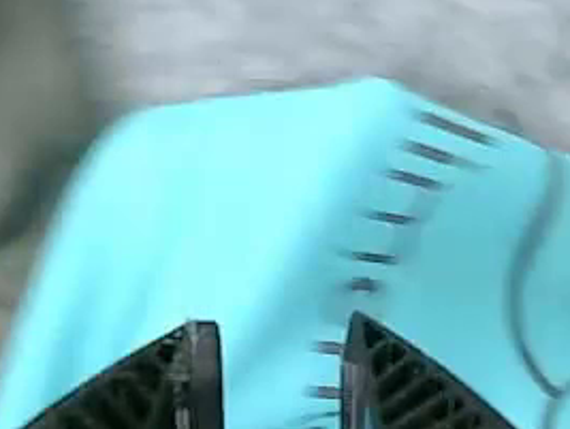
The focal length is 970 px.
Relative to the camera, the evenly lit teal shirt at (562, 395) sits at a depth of 210mm.
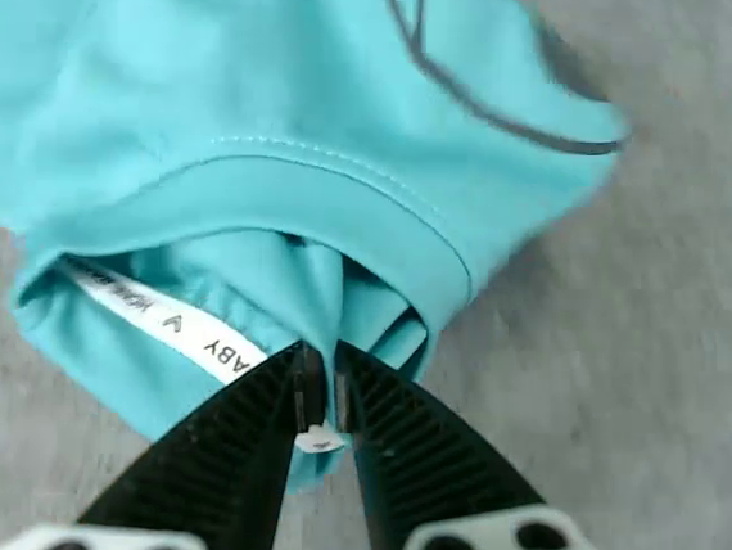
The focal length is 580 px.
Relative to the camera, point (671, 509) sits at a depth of 310mm.
